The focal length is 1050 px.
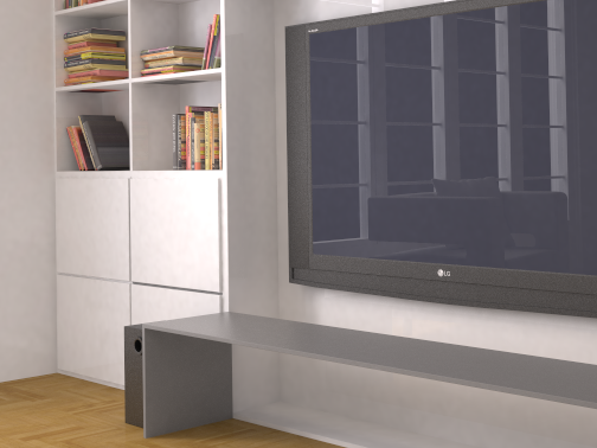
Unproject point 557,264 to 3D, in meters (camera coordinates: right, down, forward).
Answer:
(0.85, 0.13, 3.47)

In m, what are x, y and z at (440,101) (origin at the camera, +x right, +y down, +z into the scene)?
(0.51, -0.44, 3.78)

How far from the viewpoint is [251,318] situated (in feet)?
13.7

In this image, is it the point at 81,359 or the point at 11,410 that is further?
the point at 81,359

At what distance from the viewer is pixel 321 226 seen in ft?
13.9

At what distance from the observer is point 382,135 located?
13.1 feet

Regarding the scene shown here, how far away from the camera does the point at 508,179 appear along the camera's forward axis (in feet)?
11.8

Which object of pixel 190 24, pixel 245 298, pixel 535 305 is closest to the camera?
pixel 535 305

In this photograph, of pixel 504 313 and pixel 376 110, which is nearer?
pixel 504 313

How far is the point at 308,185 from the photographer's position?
4286 millimetres

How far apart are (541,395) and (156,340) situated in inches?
69.5

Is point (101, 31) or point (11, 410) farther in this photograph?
point (101, 31)

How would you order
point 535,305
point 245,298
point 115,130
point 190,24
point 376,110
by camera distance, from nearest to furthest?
point 535,305, point 376,110, point 245,298, point 190,24, point 115,130

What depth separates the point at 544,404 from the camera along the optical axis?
11.9ft

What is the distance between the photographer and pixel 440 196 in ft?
12.5

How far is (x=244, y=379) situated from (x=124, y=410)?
0.51 meters

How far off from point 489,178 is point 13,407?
7.69 ft

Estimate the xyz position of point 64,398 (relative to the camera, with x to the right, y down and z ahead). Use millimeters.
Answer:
(-1052, 782, 4781)

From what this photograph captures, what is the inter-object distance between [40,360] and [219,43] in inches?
76.6

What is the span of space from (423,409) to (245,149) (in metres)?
1.28

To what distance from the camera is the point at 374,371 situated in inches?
165

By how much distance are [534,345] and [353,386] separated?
0.89 meters

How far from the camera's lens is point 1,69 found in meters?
5.08
